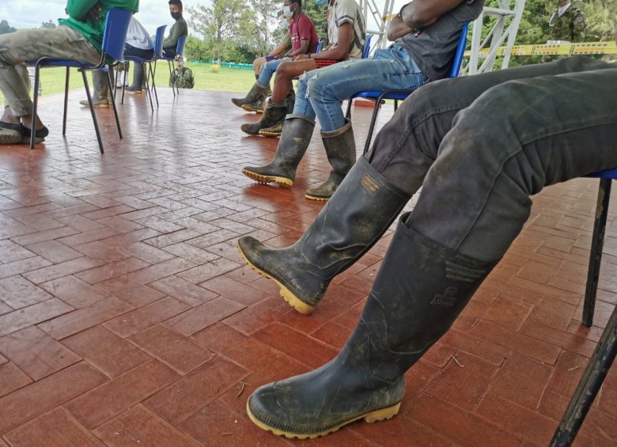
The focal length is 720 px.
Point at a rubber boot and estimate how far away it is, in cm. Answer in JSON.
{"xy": [377, 342], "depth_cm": 134.6}
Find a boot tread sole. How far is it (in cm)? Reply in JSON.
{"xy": [366, 418], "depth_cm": 144.0}
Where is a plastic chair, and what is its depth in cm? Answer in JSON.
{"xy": [107, 52], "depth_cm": 354.4}
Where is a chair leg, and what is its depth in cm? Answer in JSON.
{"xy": [596, 251], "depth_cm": 178.3}
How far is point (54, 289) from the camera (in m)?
1.848
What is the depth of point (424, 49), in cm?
264.7
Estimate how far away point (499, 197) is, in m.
1.226
